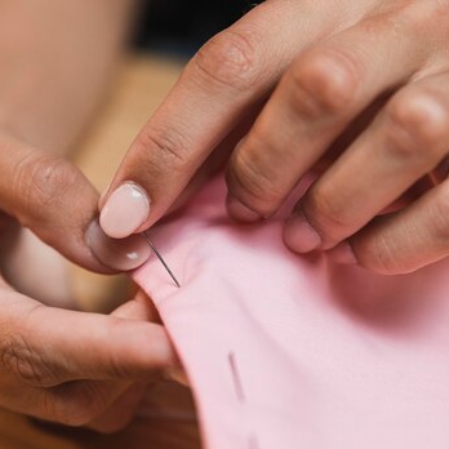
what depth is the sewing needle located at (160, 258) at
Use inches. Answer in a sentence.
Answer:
Looking through the camera, the sewing needle located at (160, 258) is about 13.1 inches away.
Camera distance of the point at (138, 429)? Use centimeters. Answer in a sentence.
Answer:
Looking through the camera, the point at (138, 429) is about 36.1 centimeters away.
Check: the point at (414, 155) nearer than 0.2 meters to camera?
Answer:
no
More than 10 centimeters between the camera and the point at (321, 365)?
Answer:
yes
